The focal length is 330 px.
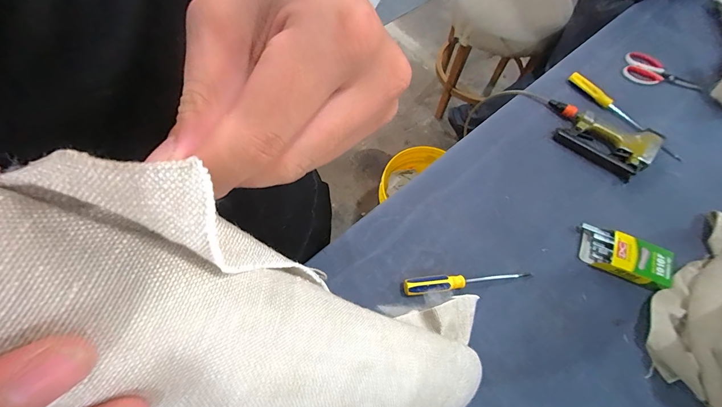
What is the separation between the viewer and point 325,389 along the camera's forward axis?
147 millimetres

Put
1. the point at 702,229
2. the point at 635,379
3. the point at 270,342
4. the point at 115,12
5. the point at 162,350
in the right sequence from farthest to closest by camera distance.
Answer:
the point at 702,229 > the point at 635,379 > the point at 115,12 > the point at 270,342 > the point at 162,350

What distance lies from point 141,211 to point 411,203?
0.620 meters

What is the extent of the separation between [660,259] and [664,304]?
80mm

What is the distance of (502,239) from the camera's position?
67.2 centimetres

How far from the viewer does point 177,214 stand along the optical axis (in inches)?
3.78

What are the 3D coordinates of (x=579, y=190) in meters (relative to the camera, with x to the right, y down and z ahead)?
(0.464, -0.028, 0.705)

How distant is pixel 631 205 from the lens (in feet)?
2.265

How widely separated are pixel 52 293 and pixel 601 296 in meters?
0.762

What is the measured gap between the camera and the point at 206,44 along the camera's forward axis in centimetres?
12.1

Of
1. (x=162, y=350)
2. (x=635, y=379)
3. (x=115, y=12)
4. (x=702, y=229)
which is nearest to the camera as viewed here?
(x=162, y=350)

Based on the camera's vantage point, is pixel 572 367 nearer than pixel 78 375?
No

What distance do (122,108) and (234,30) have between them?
0.337 ft

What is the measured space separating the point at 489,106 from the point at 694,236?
2.967 ft

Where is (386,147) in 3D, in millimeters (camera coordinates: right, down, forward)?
(127, -277, 1659)

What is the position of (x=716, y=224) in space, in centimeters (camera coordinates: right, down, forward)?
(70.2, 4.1, 65.6)

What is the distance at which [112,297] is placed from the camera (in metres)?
0.094

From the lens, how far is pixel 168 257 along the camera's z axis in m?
0.108

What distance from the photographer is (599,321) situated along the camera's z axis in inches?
23.76

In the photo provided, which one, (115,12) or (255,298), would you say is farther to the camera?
(115,12)

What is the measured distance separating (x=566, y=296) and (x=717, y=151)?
1.596 ft

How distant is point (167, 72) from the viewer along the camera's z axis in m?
0.192

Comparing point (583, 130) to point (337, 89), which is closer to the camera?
point (337, 89)
